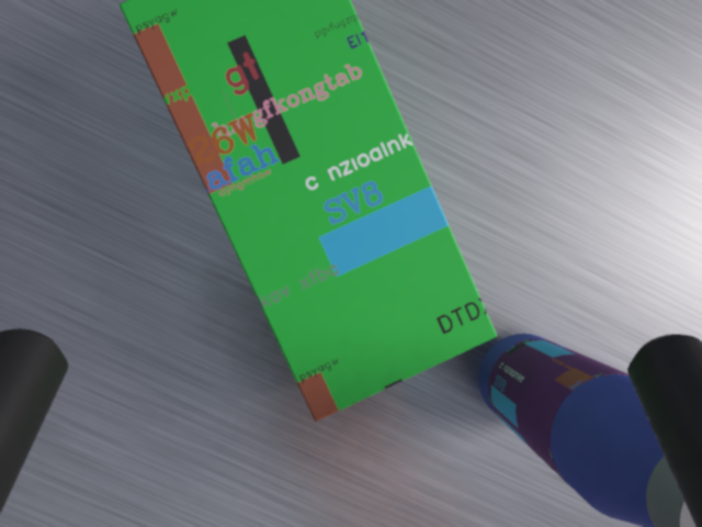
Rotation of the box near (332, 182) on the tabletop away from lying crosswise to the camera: 66°
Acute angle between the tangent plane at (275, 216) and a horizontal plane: 0°
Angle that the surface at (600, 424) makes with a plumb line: 20°
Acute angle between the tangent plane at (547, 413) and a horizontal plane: 90°
